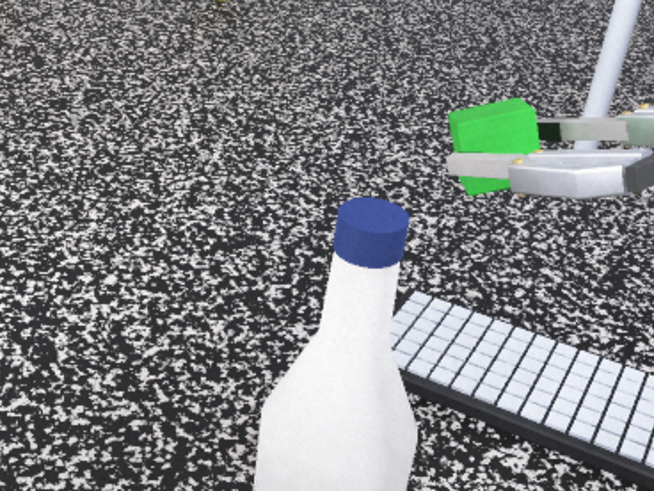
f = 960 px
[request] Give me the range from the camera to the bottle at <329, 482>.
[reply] 43.3 cm.
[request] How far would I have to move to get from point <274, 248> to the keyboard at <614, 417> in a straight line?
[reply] 36.0 cm.
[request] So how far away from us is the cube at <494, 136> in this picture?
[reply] 52.0 cm.
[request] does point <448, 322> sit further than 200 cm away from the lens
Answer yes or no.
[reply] No.
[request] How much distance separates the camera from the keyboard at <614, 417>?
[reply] 76.5 cm.
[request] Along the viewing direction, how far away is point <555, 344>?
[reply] 84.6 cm.
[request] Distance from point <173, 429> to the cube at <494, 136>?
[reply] 34.2 cm.
